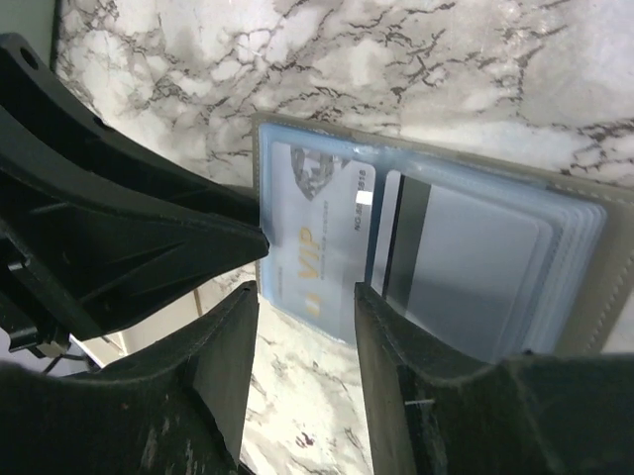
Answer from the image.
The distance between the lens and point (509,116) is 11.8 centimetres.
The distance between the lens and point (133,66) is 25.2 centimetres.
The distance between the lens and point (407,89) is 13.7 centimetres.
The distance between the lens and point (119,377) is 6.4 centimetres.
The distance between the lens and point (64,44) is 30.9 centimetres.
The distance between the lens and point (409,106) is 13.8 centimetres.
